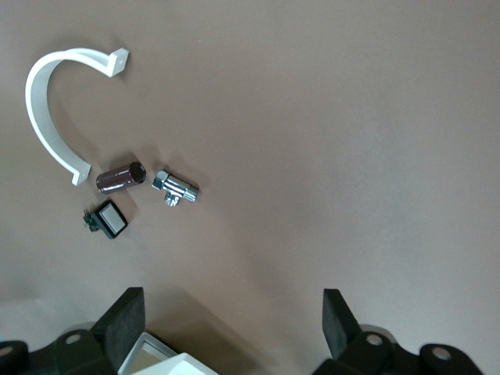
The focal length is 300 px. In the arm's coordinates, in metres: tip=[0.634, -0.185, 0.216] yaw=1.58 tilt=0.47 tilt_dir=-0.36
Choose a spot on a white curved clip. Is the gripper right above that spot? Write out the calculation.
White curved clip: at (110, 66)
Where the gripper would land: (277, 148)
Gap right in the image ≈ -0.178 m
Gap up in the image ≈ 0.093 m
Image right, in the arm's axes = (cos(yaw), sin(yaw)) = (cos(1.58), sin(1.58)) = (-0.009, 1.000)
Image up, in the arm's axes = (-sin(yaw), cos(yaw)) = (-1.000, -0.009)
Move = gap right * image right + gap up * image up = -0.178 * (-0.009, 1.000) + 0.093 * (-1.000, -0.009) = (-0.091, -0.179) m
Goal = tip + move = (0.634, -0.185) + (-0.091, -0.179) = (0.543, -0.364) m
Distance to move = sqrt((-0.091)^2 + (-0.179)^2) = 0.201 m
Lined up (within 0.02 m)? 0.201 >= 0.02, so no
